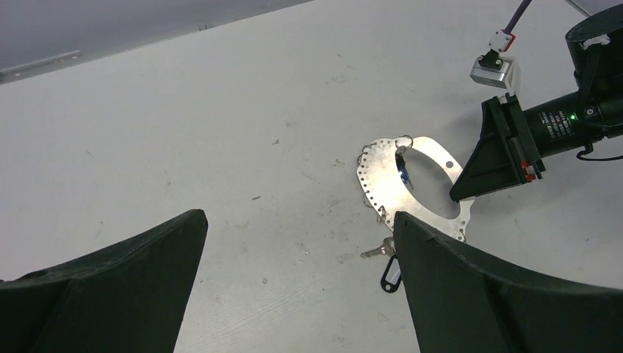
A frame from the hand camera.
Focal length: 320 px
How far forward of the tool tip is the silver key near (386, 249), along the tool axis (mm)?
104 millimetres
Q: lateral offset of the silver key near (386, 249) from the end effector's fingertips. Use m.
Right by 0.099 metres
